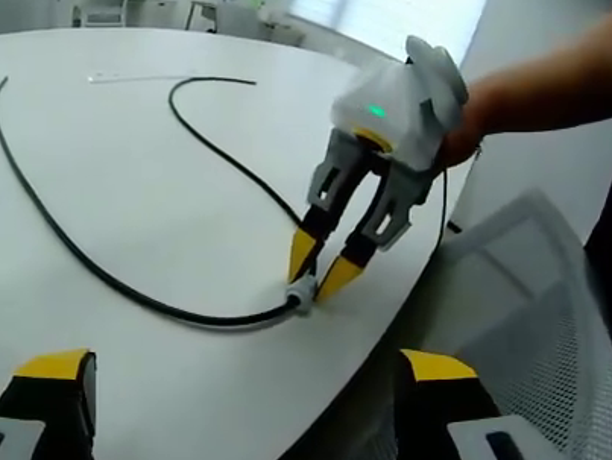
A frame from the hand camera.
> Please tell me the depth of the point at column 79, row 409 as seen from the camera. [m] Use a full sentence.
The point at column 79, row 409 has a depth from the camera of 0.061 m.
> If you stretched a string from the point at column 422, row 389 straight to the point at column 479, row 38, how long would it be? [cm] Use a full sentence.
In the real scene, the point at column 422, row 389 and the point at column 479, row 38 are separated by 278.1 cm, point to point.
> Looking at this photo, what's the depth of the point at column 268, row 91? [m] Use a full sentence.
The camera sees the point at column 268, row 91 at a depth of 0.712 m.
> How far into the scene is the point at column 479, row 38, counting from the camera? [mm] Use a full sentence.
Relative to the camera, the point at column 479, row 38 sits at a depth of 1954 mm.
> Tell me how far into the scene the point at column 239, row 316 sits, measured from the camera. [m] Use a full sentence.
The distance between the lens and the point at column 239, row 316 is 0.230 m.
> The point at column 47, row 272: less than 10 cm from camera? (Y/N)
N.
